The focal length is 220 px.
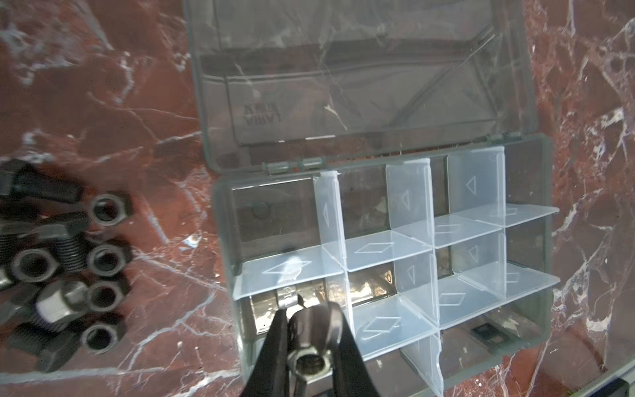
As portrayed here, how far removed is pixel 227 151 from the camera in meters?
0.175

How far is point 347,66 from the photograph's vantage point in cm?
19.8

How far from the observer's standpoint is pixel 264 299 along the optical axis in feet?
0.632

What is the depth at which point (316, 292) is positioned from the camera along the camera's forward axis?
20.3cm

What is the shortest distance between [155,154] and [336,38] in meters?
0.170

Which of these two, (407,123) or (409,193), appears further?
(407,123)

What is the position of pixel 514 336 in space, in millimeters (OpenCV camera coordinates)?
(206, 136, 231)

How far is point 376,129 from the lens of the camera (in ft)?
0.689

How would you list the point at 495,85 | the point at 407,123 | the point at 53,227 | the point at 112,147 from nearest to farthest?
the point at 53,227 < the point at 112,147 < the point at 407,123 < the point at 495,85

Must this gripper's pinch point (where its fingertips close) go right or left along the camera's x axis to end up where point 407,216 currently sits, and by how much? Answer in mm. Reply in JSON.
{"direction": "right", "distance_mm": 79}

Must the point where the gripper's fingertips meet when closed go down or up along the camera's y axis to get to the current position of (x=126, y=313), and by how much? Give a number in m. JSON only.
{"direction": "down", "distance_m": 0.030}

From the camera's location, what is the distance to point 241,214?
181mm

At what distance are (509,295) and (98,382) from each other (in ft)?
1.121

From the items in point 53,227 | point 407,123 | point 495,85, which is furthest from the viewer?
point 495,85

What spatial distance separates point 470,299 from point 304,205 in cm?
17.0

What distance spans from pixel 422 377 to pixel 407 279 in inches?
3.36

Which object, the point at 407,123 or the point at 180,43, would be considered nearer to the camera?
the point at 180,43

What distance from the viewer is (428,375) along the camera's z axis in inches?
7.72

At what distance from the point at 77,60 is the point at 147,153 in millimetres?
67

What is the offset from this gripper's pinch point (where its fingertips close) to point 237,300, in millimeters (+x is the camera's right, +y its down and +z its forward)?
(-51, 12, 52)

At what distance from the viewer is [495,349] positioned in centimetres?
22.0

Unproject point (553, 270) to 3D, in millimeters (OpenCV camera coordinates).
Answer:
(322, 93, 302)

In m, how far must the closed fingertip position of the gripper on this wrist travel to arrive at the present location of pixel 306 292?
0.110

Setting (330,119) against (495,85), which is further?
(495,85)

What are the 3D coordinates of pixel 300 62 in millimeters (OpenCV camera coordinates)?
(-13, -105, 186)

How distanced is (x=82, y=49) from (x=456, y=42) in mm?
313

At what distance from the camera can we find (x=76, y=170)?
152mm
